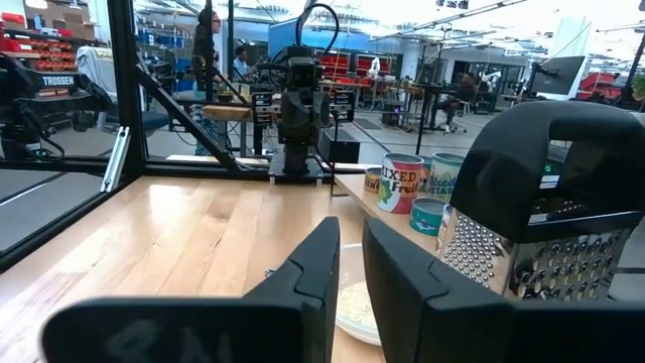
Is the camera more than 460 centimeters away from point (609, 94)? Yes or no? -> No.
